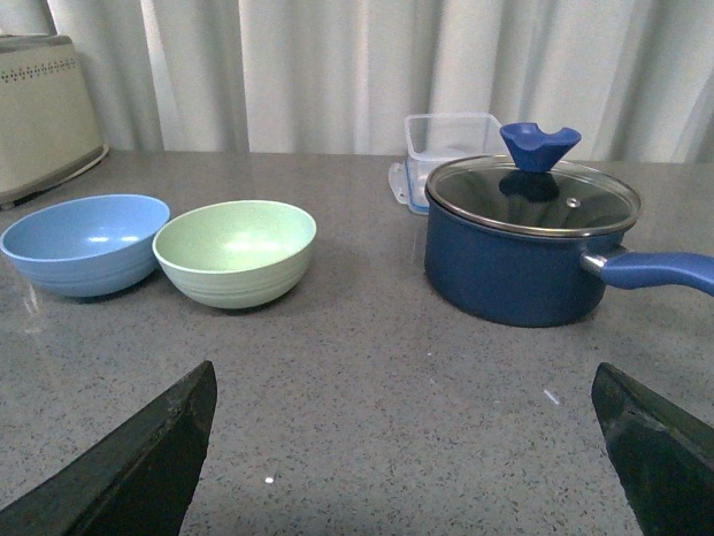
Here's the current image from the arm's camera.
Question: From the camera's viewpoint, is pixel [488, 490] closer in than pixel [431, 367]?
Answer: yes

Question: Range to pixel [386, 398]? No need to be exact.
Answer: 30 centimetres

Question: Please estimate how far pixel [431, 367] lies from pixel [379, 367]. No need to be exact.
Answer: 4 centimetres

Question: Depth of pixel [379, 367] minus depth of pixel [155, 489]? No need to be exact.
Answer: 25 centimetres

